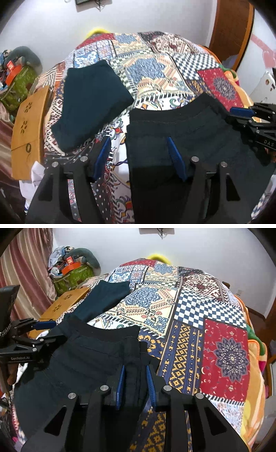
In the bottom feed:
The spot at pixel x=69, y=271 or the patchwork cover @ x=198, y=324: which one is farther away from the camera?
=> It would be the spot at pixel x=69, y=271.
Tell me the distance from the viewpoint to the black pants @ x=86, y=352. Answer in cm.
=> The camera is 15.1 cm from the black pants @ x=86, y=352.
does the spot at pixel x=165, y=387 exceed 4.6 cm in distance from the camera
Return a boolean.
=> True
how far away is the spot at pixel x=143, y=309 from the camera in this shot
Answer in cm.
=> I'd say 26.7 cm.
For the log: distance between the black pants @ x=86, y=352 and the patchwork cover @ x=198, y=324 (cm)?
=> 26.6 cm
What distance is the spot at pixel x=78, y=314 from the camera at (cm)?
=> The depth is 37.1 cm.
